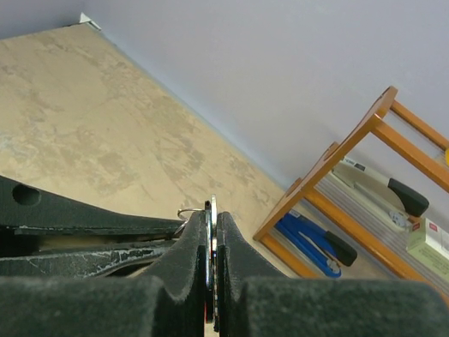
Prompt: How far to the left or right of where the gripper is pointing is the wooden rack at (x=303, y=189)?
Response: Probably 12.7 centimeters right.

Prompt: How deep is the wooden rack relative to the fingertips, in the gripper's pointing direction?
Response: I'd say 21.0 centimeters.

